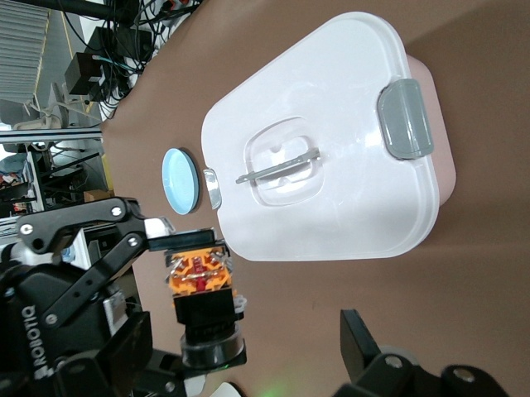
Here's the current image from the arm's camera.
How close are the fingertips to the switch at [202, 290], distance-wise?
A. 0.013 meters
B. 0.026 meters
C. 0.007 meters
B
